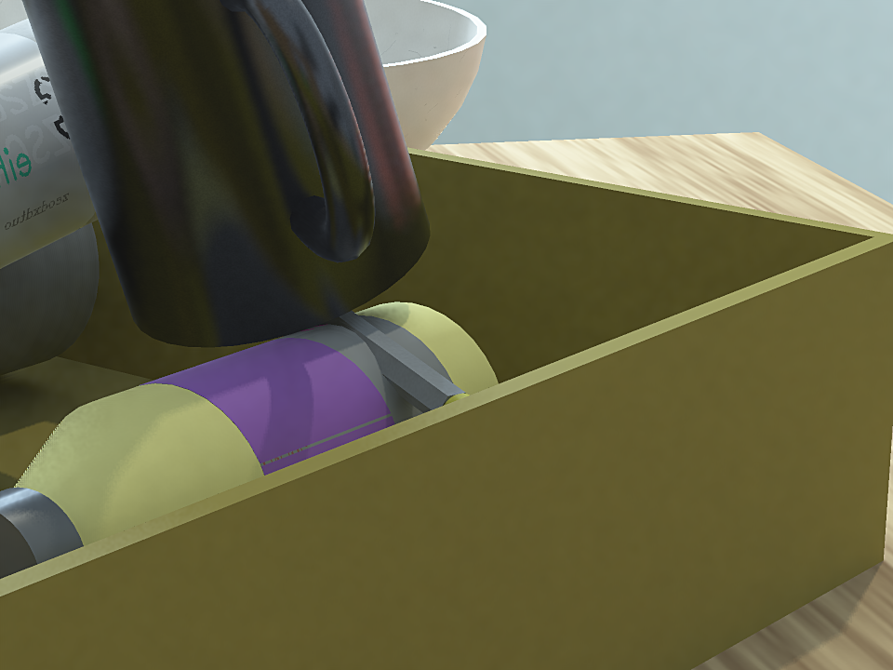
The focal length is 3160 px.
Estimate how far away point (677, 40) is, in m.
4.097
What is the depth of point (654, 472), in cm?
61.7
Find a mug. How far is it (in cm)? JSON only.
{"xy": [235, 159], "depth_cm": 65.8}
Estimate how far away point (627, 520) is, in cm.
61.2
